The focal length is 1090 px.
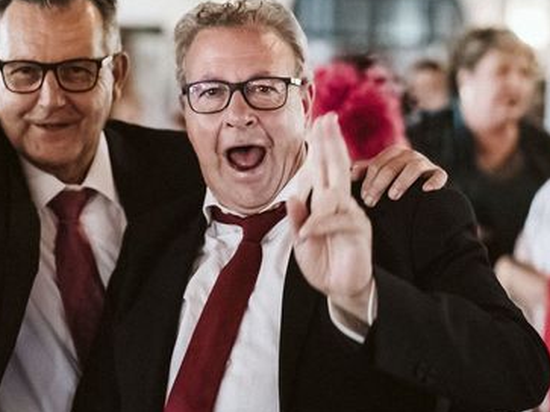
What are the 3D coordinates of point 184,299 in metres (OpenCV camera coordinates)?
(-0.15, 0.15, 1.79)

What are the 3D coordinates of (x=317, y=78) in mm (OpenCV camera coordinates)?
(100, -302, 2571)

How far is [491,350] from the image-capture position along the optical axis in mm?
1491

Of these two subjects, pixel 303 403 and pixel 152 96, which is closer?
pixel 303 403

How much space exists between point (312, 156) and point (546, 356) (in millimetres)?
451

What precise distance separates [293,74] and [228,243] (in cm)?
30

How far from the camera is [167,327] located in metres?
1.76

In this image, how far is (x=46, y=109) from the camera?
1979 mm

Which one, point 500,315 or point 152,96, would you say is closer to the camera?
point 500,315

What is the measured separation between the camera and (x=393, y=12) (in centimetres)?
1070

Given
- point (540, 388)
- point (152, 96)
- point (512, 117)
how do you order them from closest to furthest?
point (540, 388), point (512, 117), point (152, 96)

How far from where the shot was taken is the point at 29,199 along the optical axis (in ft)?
6.48

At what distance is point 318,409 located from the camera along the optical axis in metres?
1.61

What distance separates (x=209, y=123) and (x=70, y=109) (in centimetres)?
37

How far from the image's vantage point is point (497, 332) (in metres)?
1.51

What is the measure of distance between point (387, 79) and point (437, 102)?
3.04m

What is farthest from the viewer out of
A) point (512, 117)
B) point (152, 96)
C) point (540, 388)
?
point (152, 96)

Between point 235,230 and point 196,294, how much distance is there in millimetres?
130

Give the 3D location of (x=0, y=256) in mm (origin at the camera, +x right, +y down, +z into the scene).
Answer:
(-481, 89, 1886)

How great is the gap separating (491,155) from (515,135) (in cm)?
13

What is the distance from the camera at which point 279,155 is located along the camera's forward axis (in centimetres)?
177

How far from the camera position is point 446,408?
1730 millimetres

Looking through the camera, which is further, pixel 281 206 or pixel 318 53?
pixel 318 53
